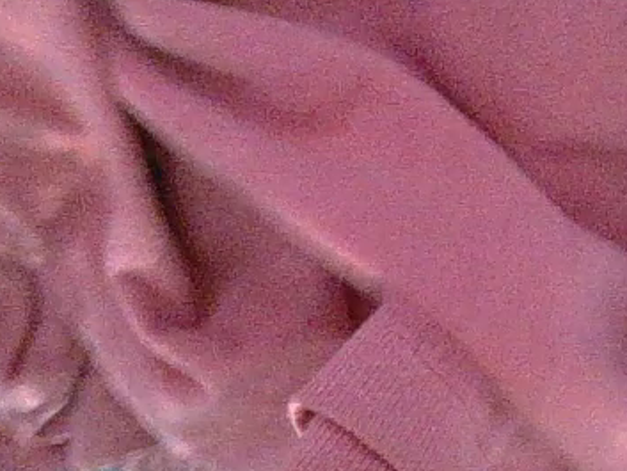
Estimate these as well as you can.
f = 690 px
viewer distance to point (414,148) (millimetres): 123
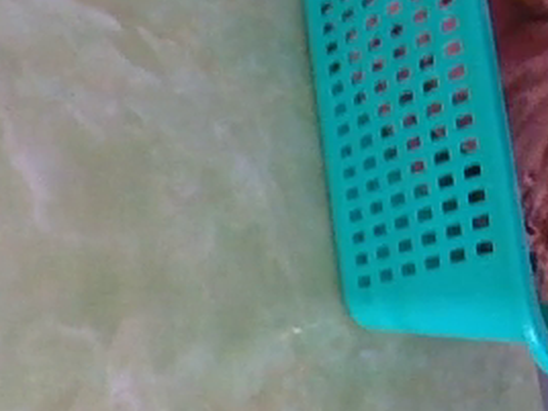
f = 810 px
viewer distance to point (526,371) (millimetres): 545
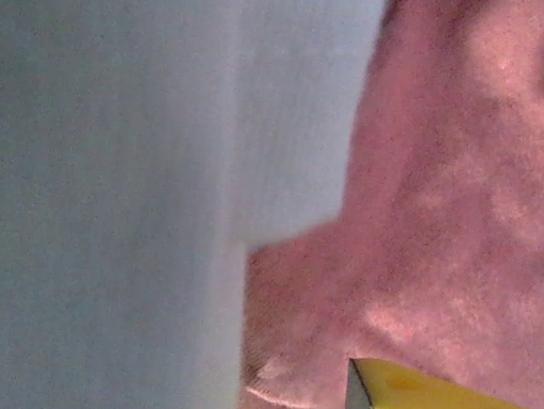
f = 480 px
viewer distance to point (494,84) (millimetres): 100
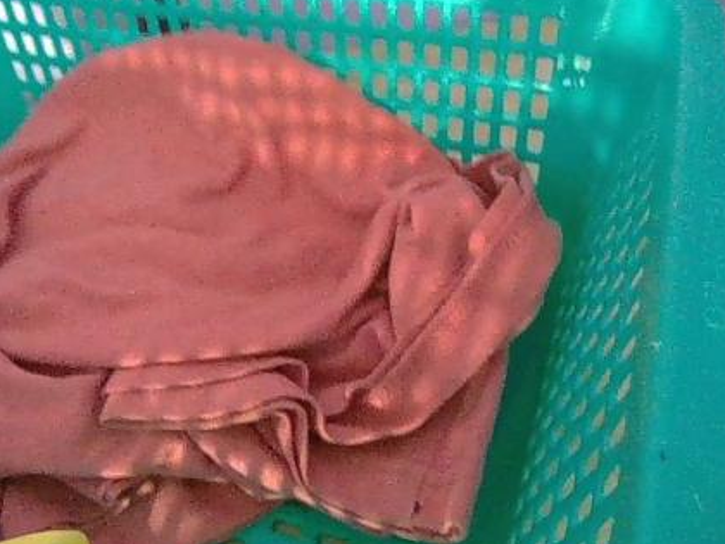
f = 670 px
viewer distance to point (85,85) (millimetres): 299
